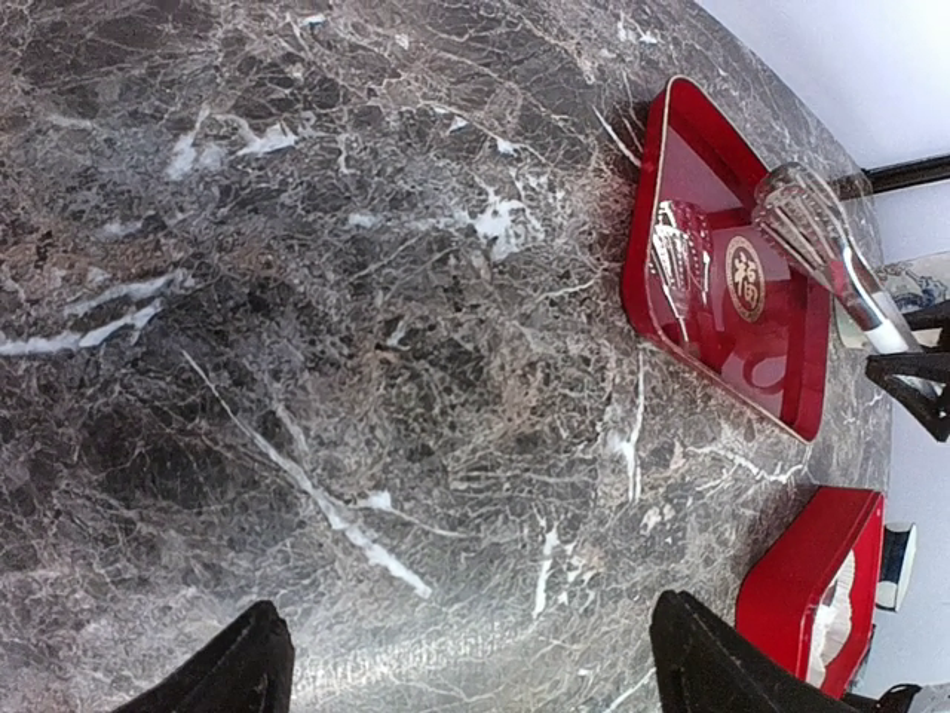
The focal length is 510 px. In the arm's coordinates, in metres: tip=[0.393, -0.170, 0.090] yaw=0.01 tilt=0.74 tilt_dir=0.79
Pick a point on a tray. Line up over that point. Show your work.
Tray: at (742, 327)
Going straight down, the gripper lands at: (347, 542)
Gap right in the picture ~ 0.247 m
Gap up in the picture ~ 0.085 m
Picture right, in the arm's axes = (cos(yaw), sin(yaw)) = (cos(0.01), sin(0.01)) = (1.000, 0.010)
Picture up, in the arm's axes = (-sin(yaw), cos(yaw)) = (-0.010, 1.000)
Move = gap right * picture right + gap up * picture up = 0.247 * (1.000, 0.010) + 0.085 * (-0.010, 1.000) = (0.246, 0.087) m
New position = tip + move = (0.393, -0.170) + (0.246, 0.087) = (0.639, -0.083) m
Length of the move = sqrt(0.246**2 + 0.087**2) = 0.261 m
Lined up before the move (within 0.02 m)? 0.261 >= 0.02, so no
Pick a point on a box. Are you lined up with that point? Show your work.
Box: at (811, 594)
Going straight down, the gripper lands at: (347, 542)
Gap right in the picture ~ 0.266 m
Gap up in the picture ~ -0.087 m
Picture right, in the arm's axes = (cos(yaw), sin(yaw)) = (cos(0.01), sin(0.01)) = (1.000, 0.010)
Picture up, in the arm's axes = (-sin(yaw), cos(yaw)) = (-0.010, 1.000)
Move = gap right * picture right + gap up * picture up = 0.266 * (1.000, 0.010) + (-0.087) * (-0.010, 1.000) = (0.267, -0.084) m
New position = tip + move = (0.393, -0.170) + (0.267, -0.084) = (0.660, -0.254) m
Length of the move = sqrt(0.267**2 + (-0.084)**2) = 0.280 m
Lined up (within 0.02 m)? 0.280 >= 0.02, so no
